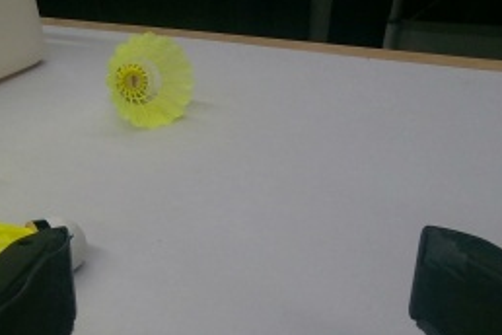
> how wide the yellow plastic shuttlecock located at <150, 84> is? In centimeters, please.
About 6.2 cm across.
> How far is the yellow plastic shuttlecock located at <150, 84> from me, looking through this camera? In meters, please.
Close to 0.312 m.
